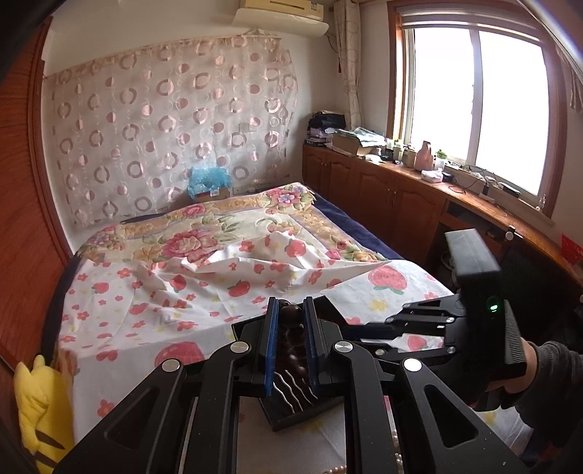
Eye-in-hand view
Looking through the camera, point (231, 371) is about 2.5 in away.
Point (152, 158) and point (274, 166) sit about 45.3 in from each other.
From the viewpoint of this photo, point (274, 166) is 81.5 in away.
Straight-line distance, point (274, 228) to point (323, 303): 33.4 in.
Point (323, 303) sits 11.2 in from the camera.
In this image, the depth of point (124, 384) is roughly 7.8 in.
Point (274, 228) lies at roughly 43.5 in from the camera.
